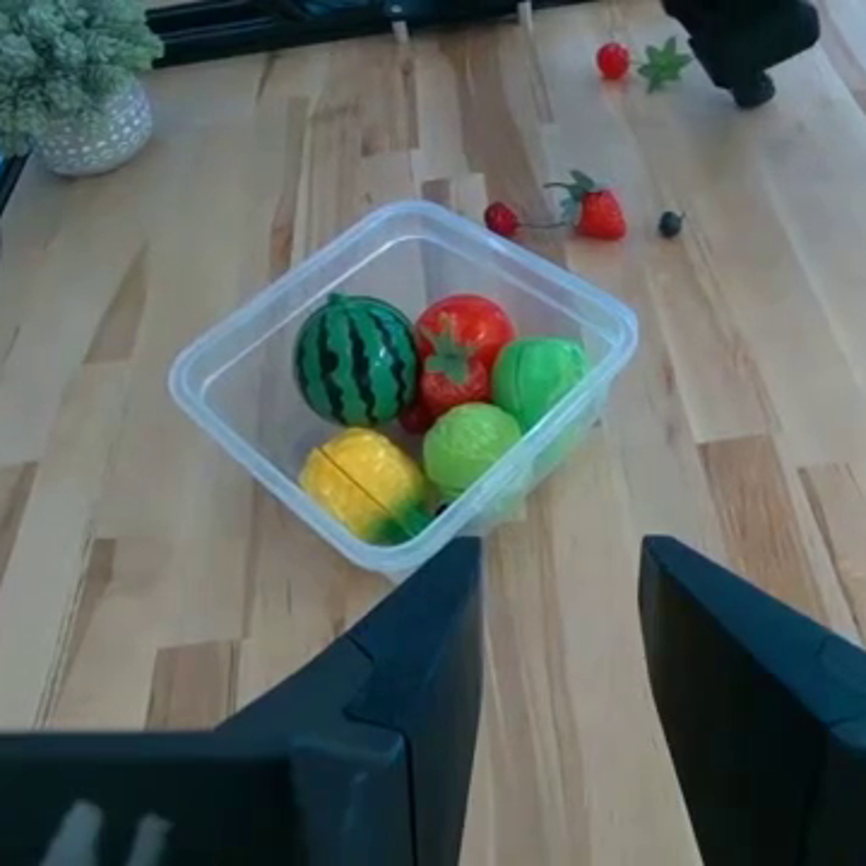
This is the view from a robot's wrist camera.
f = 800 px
direction to move the striped watermelon to reach the strawberry seen at (592, 212), left or right: right
In this shot, the vertical image direction of the striped watermelon with respect to the strawberry seen at (592, 212) is down.
